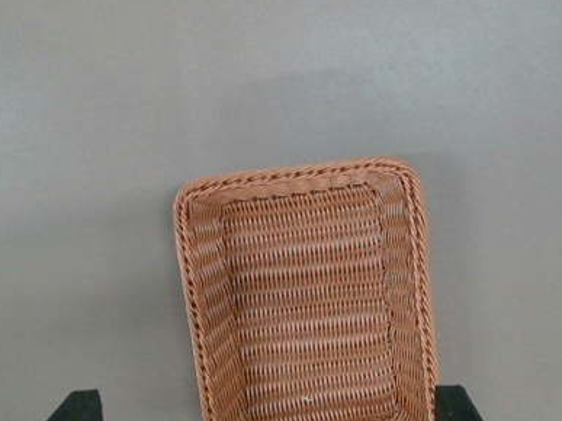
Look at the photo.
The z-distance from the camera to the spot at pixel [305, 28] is 571 mm.
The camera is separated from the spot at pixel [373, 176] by 560 mm.
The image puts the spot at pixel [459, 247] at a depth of 598 mm.
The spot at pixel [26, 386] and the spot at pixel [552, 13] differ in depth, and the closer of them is the spot at pixel [552, 13].
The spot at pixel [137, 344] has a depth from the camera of 643 mm.
